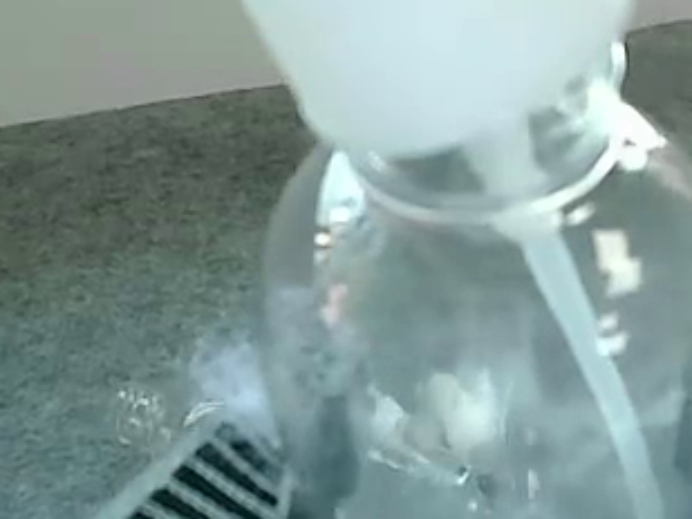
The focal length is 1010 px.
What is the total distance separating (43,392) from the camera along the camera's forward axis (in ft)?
1.114

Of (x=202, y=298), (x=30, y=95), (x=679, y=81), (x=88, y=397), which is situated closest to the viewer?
(x=88, y=397)

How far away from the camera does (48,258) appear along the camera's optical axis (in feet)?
1.270

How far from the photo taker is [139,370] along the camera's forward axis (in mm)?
349

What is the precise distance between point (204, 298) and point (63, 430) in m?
0.072

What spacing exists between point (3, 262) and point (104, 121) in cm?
9.4

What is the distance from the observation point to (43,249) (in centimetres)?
39.0

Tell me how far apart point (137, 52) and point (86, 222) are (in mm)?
89

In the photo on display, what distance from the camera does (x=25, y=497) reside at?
12.19 inches

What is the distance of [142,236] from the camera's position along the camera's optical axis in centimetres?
39.9

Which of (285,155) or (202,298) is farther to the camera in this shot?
(285,155)

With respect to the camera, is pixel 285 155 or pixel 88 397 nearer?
pixel 88 397

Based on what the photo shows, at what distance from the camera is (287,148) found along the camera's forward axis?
446 millimetres

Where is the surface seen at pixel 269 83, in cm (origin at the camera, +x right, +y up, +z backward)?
(-3.6, 8.4, -48.4)

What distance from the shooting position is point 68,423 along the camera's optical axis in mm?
331

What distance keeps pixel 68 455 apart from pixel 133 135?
16.9 centimetres

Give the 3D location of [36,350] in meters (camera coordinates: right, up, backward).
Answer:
(-0.104, -0.030, -0.353)

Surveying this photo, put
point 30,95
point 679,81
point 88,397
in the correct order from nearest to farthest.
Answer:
point 88,397 → point 30,95 → point 679,81

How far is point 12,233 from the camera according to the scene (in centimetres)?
39.5

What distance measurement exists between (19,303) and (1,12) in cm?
12.6

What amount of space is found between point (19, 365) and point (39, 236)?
6.5 cm

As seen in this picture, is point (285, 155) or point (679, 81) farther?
point (679, 81)

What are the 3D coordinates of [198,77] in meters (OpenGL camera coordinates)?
(-0.068, 0.084, -0.467)
